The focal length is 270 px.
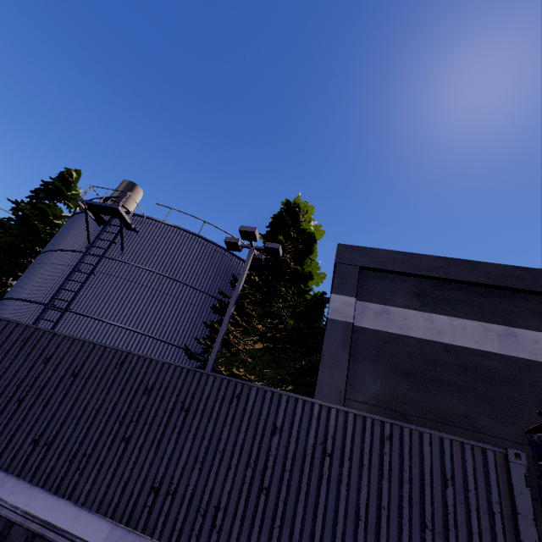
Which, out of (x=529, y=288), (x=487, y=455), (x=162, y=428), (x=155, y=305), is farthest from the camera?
(x=155, y=305)

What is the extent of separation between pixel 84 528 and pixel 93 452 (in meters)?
1.00

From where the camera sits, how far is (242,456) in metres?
4.36

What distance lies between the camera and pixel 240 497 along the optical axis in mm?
4059

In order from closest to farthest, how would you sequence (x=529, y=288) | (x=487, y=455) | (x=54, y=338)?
(x=487, y=455) → (x=54, y=338) → (x=529, y=288)

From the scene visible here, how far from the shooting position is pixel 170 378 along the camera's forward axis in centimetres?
515

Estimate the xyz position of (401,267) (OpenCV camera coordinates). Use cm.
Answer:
(517, -15, 1071)

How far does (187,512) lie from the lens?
4062 mm

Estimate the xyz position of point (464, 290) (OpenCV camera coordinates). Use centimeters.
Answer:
(725, 75, 1016)

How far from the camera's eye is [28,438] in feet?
16.2

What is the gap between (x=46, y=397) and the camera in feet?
17.3

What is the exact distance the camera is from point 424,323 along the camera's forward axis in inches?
382

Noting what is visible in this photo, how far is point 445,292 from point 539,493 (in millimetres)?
6108

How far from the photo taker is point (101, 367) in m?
5.48

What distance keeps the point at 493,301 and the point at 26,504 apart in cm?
1335

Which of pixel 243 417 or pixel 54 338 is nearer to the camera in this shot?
pixel 243 417

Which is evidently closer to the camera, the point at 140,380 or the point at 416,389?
the point at 140,380

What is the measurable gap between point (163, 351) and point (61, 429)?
816cm

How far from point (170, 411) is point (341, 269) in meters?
8.18

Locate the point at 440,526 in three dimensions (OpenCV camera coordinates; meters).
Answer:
(2.28, 3.43, 3.64)

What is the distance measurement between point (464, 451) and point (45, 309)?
15703 mm

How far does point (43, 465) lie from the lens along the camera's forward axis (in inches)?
184

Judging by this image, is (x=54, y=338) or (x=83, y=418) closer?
(x=83, y=418)
